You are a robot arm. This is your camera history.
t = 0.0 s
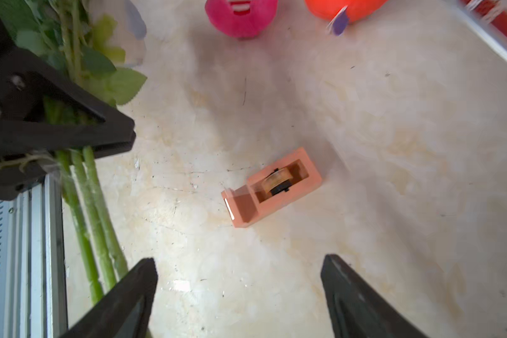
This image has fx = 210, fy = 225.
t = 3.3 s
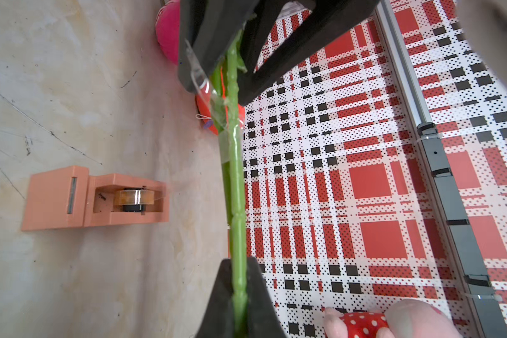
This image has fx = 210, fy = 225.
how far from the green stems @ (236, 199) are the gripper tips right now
3.9 centimeters
